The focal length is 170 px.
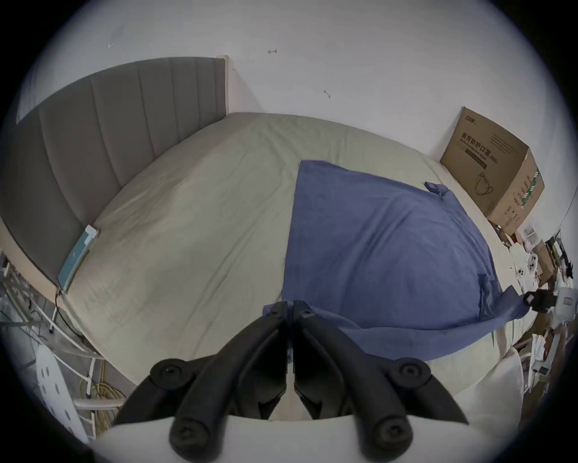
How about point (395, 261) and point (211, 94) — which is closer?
point (395, 261)

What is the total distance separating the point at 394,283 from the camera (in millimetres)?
229

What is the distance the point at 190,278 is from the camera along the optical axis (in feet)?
0.664

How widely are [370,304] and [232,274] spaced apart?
0.193 meters

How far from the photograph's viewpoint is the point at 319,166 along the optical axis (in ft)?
1.414

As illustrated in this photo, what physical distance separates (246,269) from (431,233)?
41.2 cm

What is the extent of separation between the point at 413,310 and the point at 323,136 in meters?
0.668

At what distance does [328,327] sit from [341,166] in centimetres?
46.2

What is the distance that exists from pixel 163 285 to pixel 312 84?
3.579ft

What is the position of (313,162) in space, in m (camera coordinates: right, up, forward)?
(0.065, 0.190, 0.441)

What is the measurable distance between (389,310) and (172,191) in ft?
1.515

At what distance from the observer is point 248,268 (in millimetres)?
225

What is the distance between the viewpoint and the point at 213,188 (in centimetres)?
33.1

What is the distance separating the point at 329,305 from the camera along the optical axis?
20.1cm

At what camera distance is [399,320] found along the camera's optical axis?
0.191m

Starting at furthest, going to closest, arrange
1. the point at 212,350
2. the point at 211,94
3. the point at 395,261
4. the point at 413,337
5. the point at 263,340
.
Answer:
the point at 211,94, the point at 395,261, the point at 413,337, the point at 212,350, the point at 263,340

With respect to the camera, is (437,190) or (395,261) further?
(437,190)

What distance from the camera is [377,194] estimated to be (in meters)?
0.381

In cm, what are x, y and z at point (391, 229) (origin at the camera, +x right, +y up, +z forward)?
(20.6, 0.5, 30.5)

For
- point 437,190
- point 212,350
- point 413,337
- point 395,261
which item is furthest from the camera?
point 437,190

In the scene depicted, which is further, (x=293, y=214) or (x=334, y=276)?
(x=293, y=214)

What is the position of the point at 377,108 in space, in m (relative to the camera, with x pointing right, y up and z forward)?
(0.524, 0.737, 0.756)

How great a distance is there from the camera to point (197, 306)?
18.0 cm
